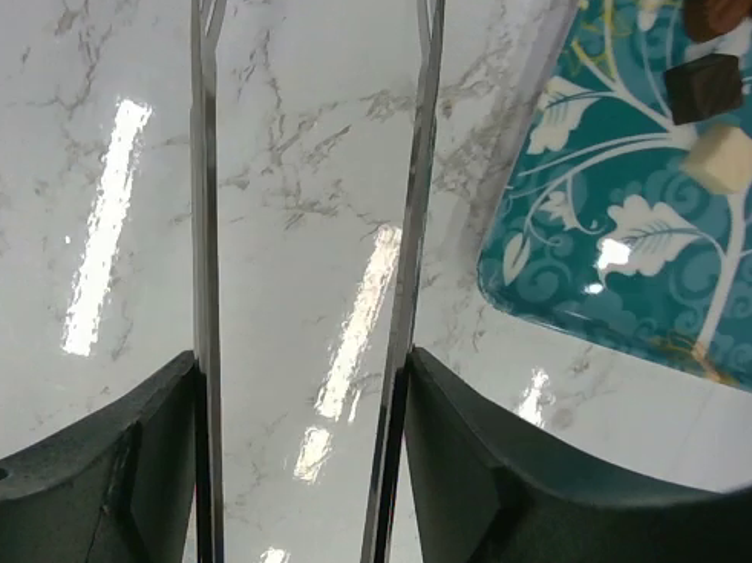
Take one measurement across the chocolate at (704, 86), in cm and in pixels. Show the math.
True size ≈ 2.6 cm
Opposite edges: (696, 61), (714, 116)
Size in the image = √((714 - 696)² + (116 - 61)²) = 58 px
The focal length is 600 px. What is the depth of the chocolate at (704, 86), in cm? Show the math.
Distance = focal length × true size / size in the image = 600 × 2.6 / 58 = 26.9 cm
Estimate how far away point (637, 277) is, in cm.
30.3
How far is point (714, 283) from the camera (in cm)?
30.8
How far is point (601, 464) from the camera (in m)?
0.081
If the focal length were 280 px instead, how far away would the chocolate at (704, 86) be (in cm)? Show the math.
Distance = focal length × true size / size in the image = 280 × 2.6 / 58 = 12.6 cm
